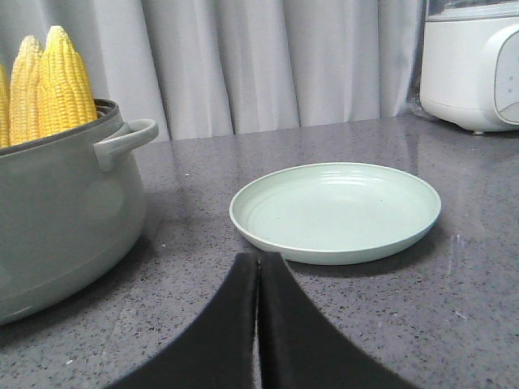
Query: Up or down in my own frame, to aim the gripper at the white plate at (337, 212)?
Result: down
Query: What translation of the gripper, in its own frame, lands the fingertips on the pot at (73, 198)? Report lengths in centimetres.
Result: 13.4 to the left, then 4.7 down, then 17.3 forward
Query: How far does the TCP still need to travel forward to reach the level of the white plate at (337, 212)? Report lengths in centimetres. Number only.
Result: 27.3
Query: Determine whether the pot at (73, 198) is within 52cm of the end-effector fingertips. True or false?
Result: true
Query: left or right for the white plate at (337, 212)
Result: right
